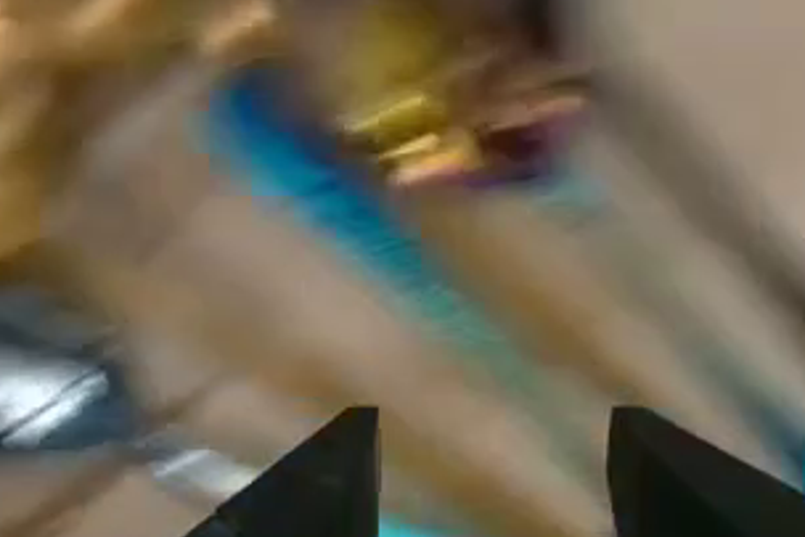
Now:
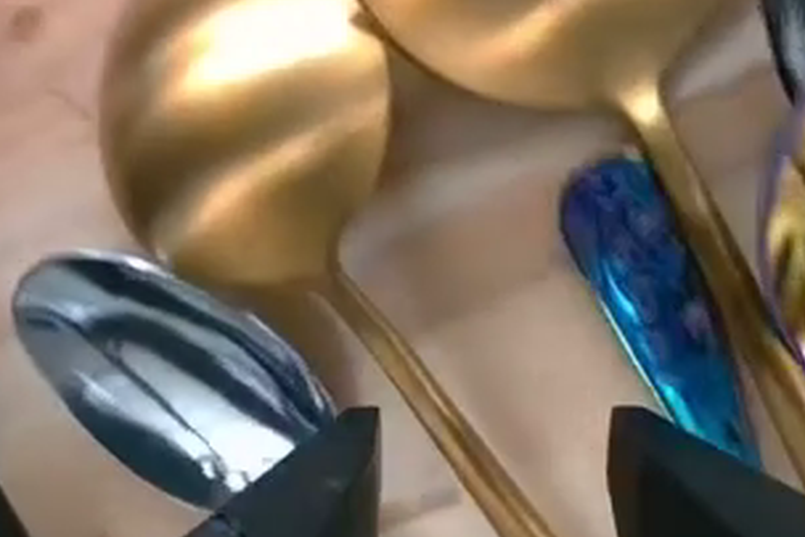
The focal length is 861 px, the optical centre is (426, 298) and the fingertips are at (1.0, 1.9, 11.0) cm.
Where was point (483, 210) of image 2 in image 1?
[146, 148]
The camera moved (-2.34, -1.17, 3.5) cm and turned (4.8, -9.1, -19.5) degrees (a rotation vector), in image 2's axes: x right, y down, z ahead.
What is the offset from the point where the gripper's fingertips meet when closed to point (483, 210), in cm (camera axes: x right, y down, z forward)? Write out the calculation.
Same point in image 1: (146, 148)
Lens distortion: small
Without the rotation = (146, 148) rotated by (-4.8, 9.1, 19.5) degrees = (342, 166)
Parallax in x = 342 - 483 = -141 px
Pixels from centre = 342 - 426 = -84 px
Depth = (focal length * move right - pixels from centre * move ahead) / parallax = (861 * (-2.34) - (-84) * 3.5) / (-141) = (-2014.74 - (-294)) / (-141) = -1720.74 / (-141) = 12.2 cm
Right of the camera = (x - centre x) * depth / focal length = (483 - 426) * 12.2 / 861 = 0.8 cm
Down from the camera = (y - centre y) * depth / focal length = (210 - 298) * 12.2 / 861 = -1.2 cm
From the fingertips = (right, down, depth) - fingertips = (0.8, -1.2, 12.2) - (1.0, 1.9, 11.0) = (-0.2, -3.1, 1.2) cm
Is that point where the fingertips would close? no
